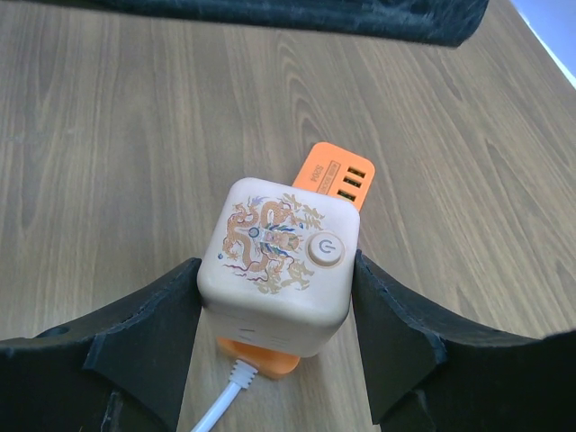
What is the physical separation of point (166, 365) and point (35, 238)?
0.186m

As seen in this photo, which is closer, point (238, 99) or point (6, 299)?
point (6, 299)

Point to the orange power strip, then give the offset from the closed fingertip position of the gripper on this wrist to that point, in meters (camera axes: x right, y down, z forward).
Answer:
[335, 172], offset (0.037, -0.052, 0.101)

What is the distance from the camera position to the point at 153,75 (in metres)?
0.313

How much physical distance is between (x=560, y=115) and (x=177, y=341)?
427 millimetres

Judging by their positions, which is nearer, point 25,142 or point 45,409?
point 45,409

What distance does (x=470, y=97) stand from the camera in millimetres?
356

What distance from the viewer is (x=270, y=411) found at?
7.98 inches

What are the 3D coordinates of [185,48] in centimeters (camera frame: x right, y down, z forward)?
(-9.9, -16.2, 33.5)

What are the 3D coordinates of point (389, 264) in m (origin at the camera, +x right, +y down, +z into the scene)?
(0.072, 0.033, 0.257)

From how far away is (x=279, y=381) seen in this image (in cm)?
21.1

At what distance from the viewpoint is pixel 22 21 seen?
324 mm

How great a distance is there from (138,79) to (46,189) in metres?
0.124

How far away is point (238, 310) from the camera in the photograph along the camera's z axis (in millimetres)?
129

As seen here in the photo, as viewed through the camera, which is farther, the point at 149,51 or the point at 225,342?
the point at 149,51

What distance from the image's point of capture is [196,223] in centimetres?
25.2

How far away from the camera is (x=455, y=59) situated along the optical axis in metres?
0.383

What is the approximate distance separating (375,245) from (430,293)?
0.051m
